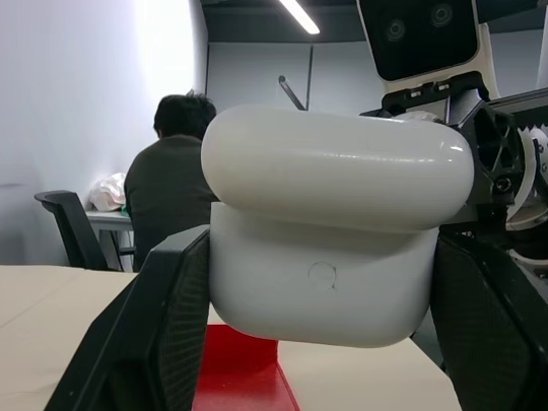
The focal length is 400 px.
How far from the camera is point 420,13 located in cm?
15.5

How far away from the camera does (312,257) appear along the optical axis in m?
0.086

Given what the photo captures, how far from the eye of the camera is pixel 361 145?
0.242 feet

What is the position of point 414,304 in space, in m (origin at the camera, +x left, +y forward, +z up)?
(-0.030, 0.084, -0.021)

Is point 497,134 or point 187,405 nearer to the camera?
point 187,405

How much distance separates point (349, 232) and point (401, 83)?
111mm

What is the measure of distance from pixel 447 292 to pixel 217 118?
0.199ft

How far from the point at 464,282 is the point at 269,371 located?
12.60 inches

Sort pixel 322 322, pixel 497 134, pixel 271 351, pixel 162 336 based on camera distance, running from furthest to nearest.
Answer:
pixel 271 351 > pixel 497 134 > pixel 322 322 > pixel 162 336

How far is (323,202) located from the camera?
7.5cm

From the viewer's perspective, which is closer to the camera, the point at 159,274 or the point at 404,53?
the point at 159,274

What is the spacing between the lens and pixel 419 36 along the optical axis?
159 millimetres

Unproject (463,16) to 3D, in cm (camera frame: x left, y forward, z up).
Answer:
(-7.3, 15.0, 7.3)

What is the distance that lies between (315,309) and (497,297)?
3.6 centimetres

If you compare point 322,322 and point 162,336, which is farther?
point 322,322

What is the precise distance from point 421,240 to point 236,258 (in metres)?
0.040

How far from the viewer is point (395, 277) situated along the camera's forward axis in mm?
83

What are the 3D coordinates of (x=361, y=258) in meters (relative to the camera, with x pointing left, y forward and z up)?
(-0.019, 0.084, -0.011)

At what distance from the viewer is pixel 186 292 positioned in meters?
0.075

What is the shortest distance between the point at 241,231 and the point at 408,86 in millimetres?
120

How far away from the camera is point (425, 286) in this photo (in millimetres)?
85

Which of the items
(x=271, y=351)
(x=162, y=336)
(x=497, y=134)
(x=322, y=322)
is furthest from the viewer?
(x=271, y=351)

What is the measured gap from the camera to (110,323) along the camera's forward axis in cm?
6.4
